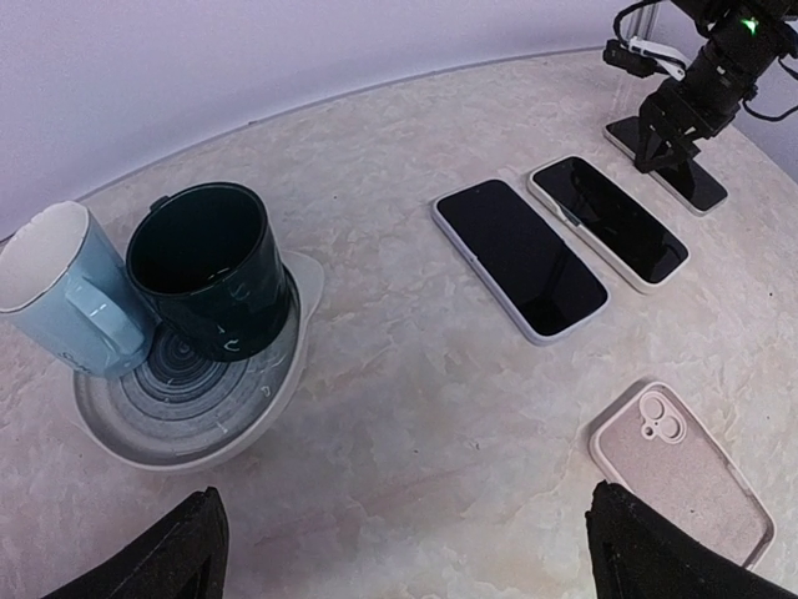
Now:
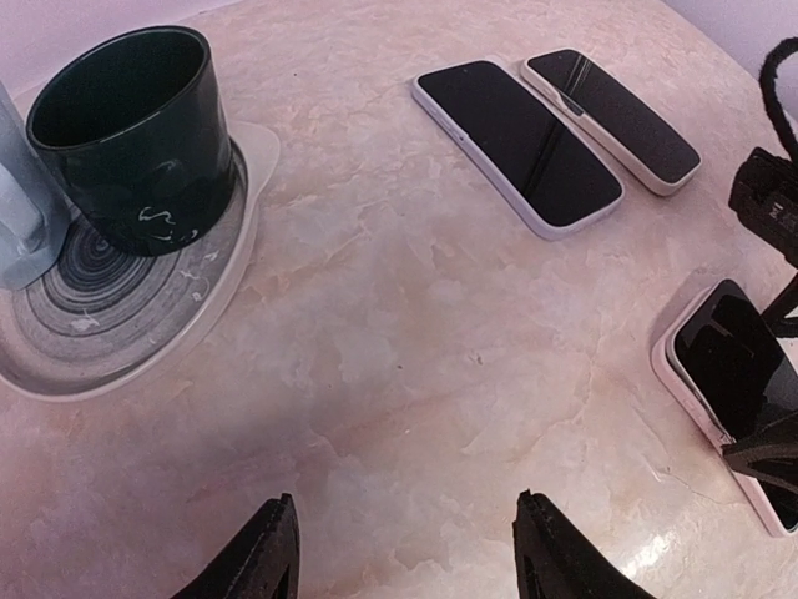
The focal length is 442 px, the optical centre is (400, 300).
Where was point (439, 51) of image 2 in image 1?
[457, 169]
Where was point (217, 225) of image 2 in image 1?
[277, 338]
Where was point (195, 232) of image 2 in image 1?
[260, 345]
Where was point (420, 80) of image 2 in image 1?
[439, 204]
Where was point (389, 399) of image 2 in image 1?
[407, 475]
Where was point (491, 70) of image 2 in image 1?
[501, 189]
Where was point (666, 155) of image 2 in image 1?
[653, 258]
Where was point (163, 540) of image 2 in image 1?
[234, 574]
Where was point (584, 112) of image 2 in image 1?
[580, 223]
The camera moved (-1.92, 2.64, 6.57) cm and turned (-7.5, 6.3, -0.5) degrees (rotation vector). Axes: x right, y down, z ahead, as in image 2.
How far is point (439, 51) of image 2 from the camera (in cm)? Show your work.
Match in image 1: (457, 169)
Lens distortion: too large to triangulate
Estimated depth ≈ 31.3 cm
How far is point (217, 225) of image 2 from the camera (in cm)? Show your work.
Match in image 1: (277, 338)
Lens distortion: too large to triangulate
Estimated depth ≈ 21.2 cm
